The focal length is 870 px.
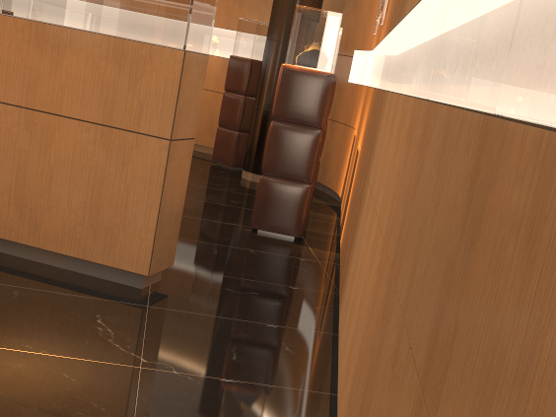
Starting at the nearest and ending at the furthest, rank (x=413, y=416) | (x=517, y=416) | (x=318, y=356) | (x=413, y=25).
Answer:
(x=517, y=416)
(x=413, y=416)
(x=413, y=25)
(x=318, y=356)

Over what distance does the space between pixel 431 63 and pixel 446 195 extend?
1.07 m

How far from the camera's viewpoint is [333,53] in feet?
24.9

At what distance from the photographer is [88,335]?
14.2 feet

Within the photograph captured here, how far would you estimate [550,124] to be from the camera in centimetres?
108

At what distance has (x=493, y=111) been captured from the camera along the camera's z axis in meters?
1.50

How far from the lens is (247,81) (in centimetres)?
1182

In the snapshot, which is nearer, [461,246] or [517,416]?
[517,416]

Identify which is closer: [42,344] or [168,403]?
[168,403]

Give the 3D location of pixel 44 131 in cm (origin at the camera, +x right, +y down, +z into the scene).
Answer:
(-141, -46, 533)

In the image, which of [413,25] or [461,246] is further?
[413,25]

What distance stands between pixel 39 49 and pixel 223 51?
7.99 meters

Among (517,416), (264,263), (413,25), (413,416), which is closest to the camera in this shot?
(517,416)

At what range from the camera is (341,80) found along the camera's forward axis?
1135 centimetres

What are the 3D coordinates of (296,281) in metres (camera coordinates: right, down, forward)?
(0.13, 0.53, 6.30)

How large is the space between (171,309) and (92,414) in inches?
64.4

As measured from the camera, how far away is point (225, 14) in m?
13.1

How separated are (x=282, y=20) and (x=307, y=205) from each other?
153 inches

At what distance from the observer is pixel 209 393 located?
387 cm

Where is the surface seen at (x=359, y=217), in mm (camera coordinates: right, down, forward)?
(484, 54, 5207)

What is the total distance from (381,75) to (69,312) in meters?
2.99

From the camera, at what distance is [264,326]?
5.04m

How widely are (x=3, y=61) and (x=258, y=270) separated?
2.28 m
